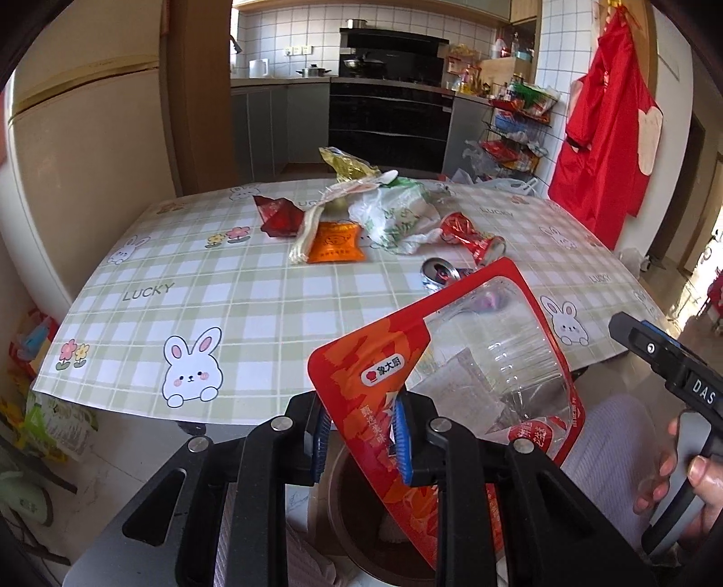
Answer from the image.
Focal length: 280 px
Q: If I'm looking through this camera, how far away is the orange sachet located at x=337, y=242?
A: 39.3 cm
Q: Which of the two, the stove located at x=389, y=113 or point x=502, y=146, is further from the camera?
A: the stove located at x=389, y=113
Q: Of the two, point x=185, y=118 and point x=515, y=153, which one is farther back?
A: point x=515, y=153
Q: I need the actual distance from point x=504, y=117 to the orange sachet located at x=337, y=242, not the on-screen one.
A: 152.7 cm
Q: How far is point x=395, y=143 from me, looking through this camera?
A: 188.8 cm
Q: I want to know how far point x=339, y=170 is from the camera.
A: 51.4 cm
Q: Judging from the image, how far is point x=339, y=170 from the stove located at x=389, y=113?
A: 166.3 cm
